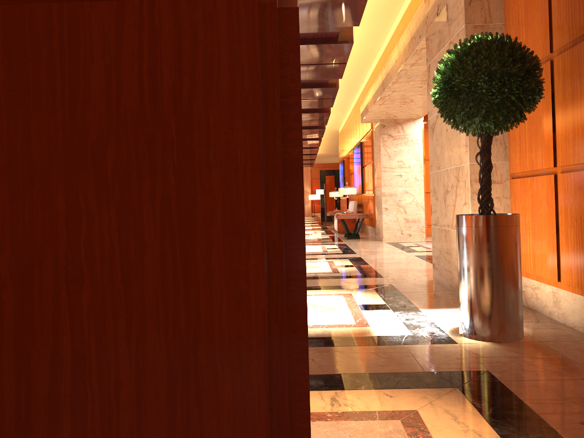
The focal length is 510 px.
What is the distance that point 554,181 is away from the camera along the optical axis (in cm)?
360

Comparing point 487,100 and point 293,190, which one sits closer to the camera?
point 293,190

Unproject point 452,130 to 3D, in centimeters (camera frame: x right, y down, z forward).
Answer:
(152, -64, 478)

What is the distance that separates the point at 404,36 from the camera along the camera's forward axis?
6811 millimetres

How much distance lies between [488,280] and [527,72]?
130 centimetres

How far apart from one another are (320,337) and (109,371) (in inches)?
114

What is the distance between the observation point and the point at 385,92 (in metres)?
8.57

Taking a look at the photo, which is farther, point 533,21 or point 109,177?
point 533,21

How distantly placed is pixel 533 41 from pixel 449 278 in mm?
2341

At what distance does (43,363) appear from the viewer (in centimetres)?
57

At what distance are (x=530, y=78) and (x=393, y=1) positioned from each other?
5.87 meters

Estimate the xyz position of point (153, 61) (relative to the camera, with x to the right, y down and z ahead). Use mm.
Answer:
(-157, -155, 570)

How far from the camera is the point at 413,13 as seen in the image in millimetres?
7706

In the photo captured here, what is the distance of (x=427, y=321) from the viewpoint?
145 inches

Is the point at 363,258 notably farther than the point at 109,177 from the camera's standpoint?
Yes

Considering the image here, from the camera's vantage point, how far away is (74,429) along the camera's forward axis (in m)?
0.57

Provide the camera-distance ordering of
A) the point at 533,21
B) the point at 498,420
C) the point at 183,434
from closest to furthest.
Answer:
the point at 183,434 < the point at 498,420 < the point at 533,21

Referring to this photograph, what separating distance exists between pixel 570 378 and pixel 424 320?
1326mm

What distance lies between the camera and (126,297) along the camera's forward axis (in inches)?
22.4

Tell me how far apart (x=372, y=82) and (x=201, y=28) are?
1195 cm

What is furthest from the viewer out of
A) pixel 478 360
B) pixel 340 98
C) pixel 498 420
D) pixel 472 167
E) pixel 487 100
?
pixel 340 98

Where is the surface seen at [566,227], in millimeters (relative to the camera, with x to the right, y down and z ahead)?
(1838, 194, 3383)

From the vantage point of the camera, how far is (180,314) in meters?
0.57
